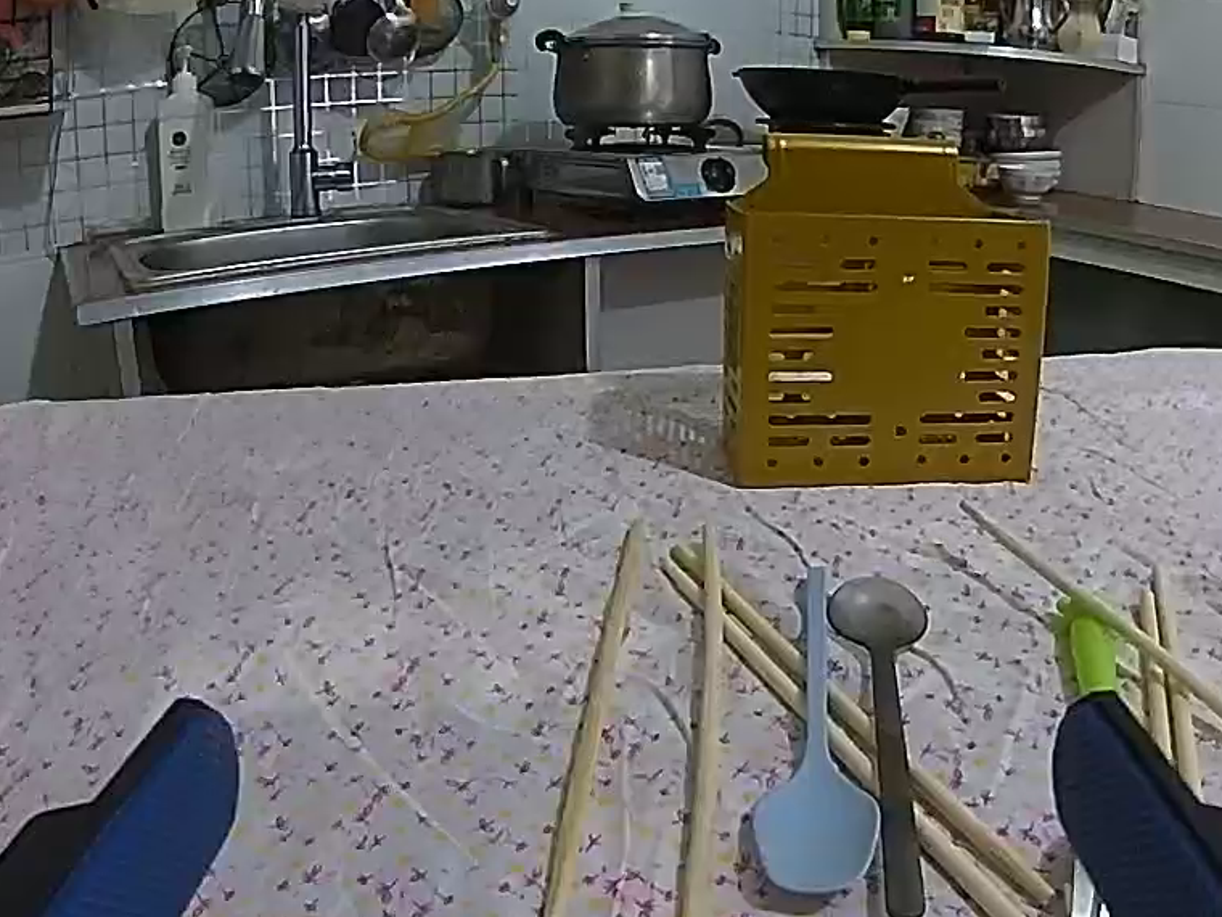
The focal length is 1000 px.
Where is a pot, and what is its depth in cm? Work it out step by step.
Pixel: (635, 69)
Opposite edges: (555, 74), (709, 67)
Size in pixels = sqrt((709 - 555)^2 + (74 - 67)^2) = 154 px
True size ≈ 23.0 cm
Distance = focal length * true size / size in pixels = 1000 * 23.0 / 154 = 149.4 cm
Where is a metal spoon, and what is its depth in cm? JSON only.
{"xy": [877, 613], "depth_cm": 33.1}
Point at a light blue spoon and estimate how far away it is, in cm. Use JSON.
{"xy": [814, 824], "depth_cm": 23.5}
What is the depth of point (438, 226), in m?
1.328
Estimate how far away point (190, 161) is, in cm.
133.8
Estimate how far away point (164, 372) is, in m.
1.058
